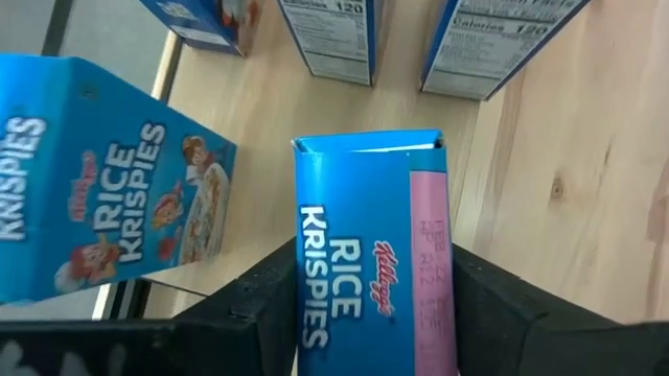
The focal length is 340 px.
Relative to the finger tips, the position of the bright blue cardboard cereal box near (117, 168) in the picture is higher.
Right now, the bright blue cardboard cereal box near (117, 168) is 93 millimetres from the gripper tips.
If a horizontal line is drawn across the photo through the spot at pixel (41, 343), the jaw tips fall above it.
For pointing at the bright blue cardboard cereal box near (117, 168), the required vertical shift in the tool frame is up.
